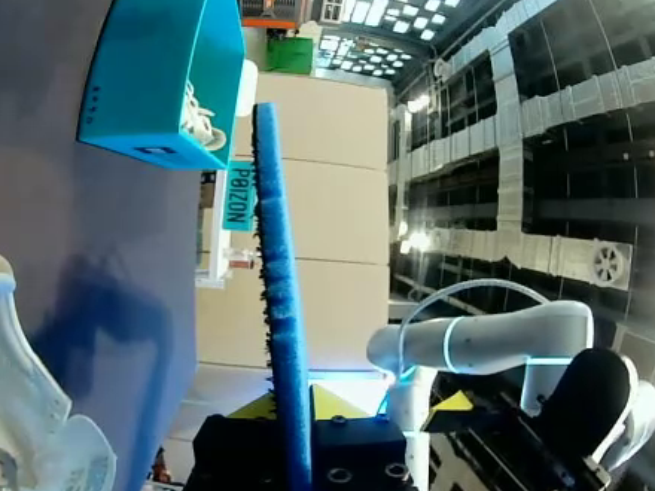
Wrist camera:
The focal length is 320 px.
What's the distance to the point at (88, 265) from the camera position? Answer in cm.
33.1 centimeters.
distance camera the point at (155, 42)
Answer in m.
0.270 meters.
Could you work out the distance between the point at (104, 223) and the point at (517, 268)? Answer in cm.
609.9 centimeters.
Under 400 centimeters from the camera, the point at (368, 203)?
Yep.
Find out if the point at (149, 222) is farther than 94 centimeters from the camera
Nope.
